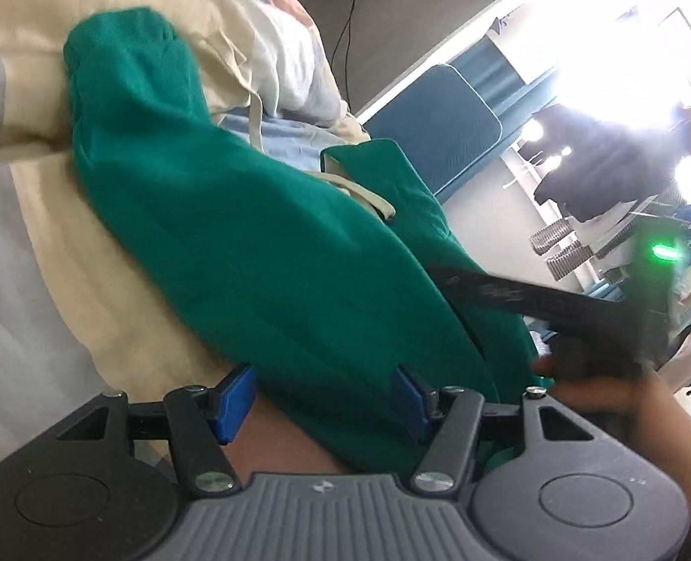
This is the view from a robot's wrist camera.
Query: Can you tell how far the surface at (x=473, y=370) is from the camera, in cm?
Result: Approx. 19 cm.
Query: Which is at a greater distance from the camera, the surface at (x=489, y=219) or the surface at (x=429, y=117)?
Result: The surface at (x=489, y=219).
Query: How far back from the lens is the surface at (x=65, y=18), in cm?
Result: Approx. 14 cm.
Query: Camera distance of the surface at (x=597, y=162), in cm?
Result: Approx. 116 cm.
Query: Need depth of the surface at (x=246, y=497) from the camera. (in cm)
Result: Approx. 5 cm.
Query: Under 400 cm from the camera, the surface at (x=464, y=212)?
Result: Yes.
